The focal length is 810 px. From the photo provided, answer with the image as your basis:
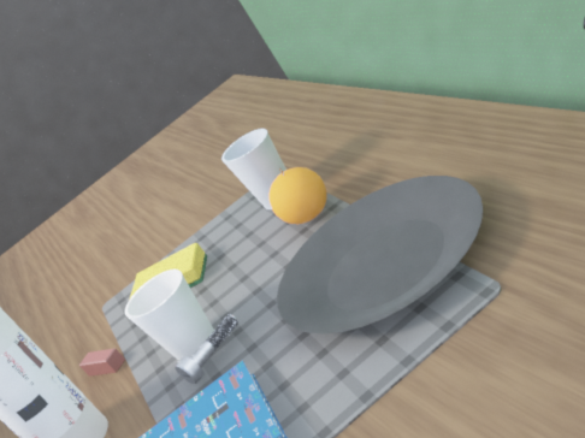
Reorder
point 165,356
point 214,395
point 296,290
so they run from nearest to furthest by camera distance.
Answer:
point 214,395
point 296,290
point 165,356

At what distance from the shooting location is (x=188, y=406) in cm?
80.4

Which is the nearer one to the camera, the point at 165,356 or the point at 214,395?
the point at 214,395

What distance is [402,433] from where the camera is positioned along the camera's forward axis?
64.7cm

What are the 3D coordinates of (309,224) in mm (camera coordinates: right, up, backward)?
(22, -7, -1019)

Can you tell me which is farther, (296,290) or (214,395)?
(296,290)

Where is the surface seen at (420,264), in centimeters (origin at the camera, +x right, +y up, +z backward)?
(12.8, -4.5, -80.8)

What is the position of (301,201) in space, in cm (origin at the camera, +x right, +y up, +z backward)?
(1.1, 2.1, -98.7)

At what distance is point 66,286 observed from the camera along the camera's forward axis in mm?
1318

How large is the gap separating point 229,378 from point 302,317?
9.5 cm

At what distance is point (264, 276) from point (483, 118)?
332 mm

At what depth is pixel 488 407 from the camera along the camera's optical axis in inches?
24.36

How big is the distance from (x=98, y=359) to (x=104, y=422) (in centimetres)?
11.3

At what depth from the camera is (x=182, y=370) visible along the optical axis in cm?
85.6

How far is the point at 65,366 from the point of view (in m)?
1.086

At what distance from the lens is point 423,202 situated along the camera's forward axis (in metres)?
0.886

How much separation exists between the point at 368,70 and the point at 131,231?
52.5 centimetres

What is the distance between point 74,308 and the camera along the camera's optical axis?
122.9 centimetres

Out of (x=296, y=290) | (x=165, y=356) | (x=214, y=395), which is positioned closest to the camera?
(x=214, y=395)

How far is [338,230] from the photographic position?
3.051 feet

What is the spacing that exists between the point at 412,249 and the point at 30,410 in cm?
42.5

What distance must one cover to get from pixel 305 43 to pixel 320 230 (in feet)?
2.656
